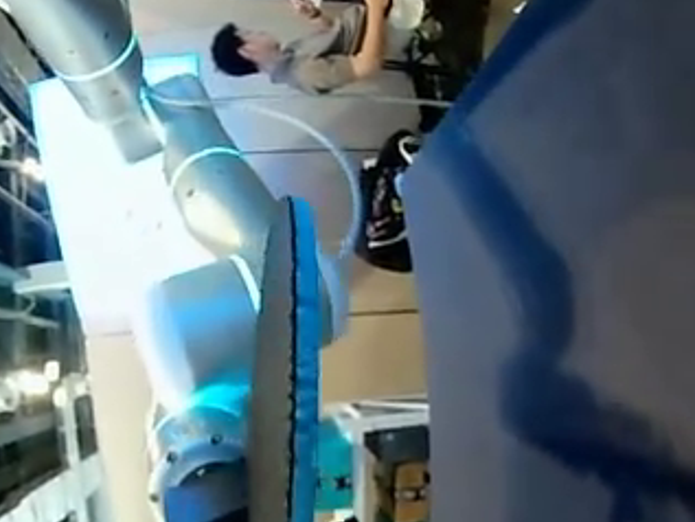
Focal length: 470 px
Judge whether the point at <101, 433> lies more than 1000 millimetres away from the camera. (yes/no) yes
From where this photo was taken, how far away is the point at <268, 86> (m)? 2.061 metres
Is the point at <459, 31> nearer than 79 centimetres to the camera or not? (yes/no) no
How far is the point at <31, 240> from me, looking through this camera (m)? 5.603 metres
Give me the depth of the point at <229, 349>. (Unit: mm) 339 millimetres
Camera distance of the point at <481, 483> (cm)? 65.4 centimetres
